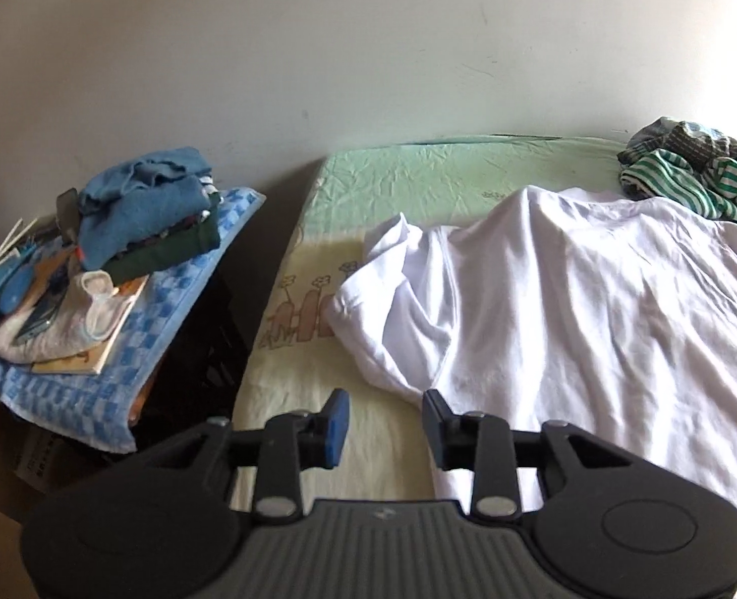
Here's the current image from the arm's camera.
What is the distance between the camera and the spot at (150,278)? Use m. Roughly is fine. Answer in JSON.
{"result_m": 0.42}
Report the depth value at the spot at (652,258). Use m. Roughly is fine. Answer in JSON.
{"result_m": 0.30}
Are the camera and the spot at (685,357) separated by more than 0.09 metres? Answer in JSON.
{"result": true}
